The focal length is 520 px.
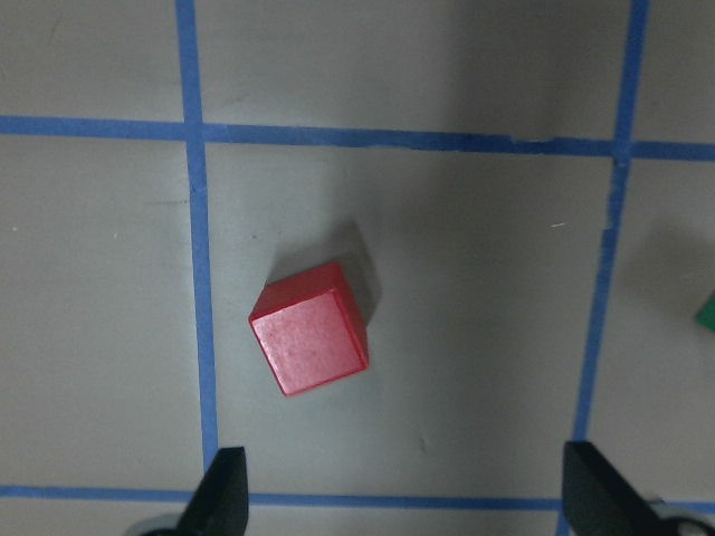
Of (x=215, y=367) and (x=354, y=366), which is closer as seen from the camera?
(x=354, y=366)

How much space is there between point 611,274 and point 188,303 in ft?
0.770

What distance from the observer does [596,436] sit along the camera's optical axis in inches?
12.32

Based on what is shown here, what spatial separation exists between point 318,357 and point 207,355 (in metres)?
0.082

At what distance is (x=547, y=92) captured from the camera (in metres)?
0.259

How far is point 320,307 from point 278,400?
8.7 centimetres

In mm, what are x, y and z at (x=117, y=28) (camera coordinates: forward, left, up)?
(248, 118, 115)

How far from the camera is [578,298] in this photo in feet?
0.951

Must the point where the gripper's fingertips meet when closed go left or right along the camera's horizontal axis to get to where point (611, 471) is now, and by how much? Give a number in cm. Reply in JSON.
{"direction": "right", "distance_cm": 4.8}

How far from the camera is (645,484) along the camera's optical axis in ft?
1.051

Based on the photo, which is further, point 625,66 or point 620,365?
point 620,365

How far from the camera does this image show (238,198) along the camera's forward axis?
0.270 m

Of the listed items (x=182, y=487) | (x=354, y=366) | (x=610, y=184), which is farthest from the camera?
(x=182, y=487)

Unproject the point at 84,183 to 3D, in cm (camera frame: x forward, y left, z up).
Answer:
(26.7, 14.4, 4.3)

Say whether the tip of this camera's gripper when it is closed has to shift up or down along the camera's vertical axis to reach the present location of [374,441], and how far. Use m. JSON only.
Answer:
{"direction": "down", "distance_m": 0.046}

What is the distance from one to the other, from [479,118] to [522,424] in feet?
0.592

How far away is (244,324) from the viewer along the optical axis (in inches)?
11.40

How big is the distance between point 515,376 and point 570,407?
1.57 inches

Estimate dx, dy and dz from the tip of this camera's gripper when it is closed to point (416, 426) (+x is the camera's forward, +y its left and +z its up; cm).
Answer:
(14.8, -2.0, -3.7)

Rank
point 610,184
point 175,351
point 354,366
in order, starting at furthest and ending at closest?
point 175,351 > point 610,184 > point 354,366

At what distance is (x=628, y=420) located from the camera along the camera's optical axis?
30.9 centimetres

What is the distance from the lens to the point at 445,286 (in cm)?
28.5

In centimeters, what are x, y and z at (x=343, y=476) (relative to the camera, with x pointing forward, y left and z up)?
(31.9, 1.2, -12.9)

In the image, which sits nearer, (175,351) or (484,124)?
(484,124)

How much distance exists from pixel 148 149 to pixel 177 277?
0.226 ft

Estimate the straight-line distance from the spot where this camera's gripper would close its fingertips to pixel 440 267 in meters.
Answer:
0.139

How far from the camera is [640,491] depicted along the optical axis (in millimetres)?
322
